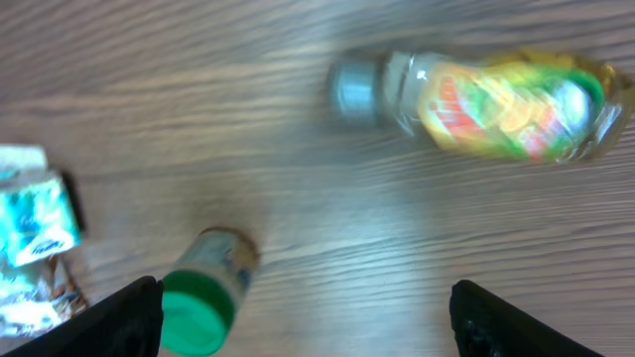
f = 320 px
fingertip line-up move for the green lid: left 0.080 m; down 0.106 m
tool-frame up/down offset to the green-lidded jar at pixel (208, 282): down 0.096 m
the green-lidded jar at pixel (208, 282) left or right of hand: left
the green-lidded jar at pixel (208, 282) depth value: 0.235 m
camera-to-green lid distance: 0.223 m
